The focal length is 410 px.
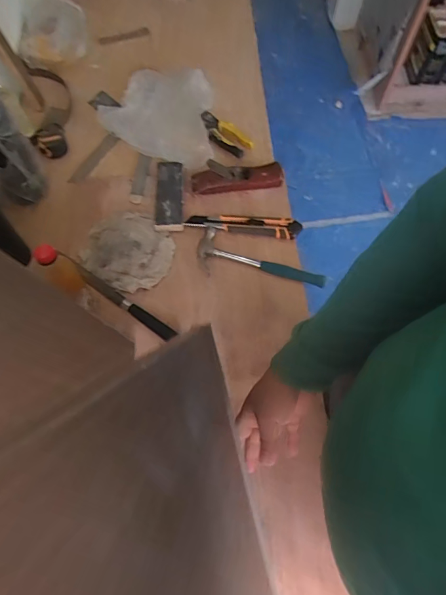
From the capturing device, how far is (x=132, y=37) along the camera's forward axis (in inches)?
44.26

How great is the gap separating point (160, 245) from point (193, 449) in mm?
566

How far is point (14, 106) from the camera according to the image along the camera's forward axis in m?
0.904

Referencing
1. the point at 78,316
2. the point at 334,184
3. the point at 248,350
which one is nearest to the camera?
the point at 78,316

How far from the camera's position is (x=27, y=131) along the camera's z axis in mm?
961

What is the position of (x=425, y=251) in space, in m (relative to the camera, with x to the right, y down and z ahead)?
(0.174, -0.040, 0.353)

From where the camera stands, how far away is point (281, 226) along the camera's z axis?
32.14 inches

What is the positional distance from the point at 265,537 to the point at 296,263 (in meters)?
0.482

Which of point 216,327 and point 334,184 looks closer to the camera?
point 216,327

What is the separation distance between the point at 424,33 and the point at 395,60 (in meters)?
0.200

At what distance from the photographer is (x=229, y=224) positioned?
82.8 centimetres

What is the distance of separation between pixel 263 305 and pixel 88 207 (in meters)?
0.429

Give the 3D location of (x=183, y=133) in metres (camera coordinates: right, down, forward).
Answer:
(-0.084, -0.346, 0.867)

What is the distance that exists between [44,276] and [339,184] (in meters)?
1.304

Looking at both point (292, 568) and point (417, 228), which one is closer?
point (417, 228)

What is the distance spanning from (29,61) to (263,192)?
0.699 meters

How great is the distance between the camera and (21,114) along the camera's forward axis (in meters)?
0.930

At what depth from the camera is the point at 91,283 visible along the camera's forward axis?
784 millimetres

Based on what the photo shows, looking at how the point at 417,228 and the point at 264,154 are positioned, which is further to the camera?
the point at 264,154

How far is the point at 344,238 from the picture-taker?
1.524m

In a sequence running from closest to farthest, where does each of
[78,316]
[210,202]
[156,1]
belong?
1. [78,316]
2. [210,202]
3. [156,1]

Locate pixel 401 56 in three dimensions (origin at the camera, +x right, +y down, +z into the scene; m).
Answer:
(0.673, -0.905, 1.542)

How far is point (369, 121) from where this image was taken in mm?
1747
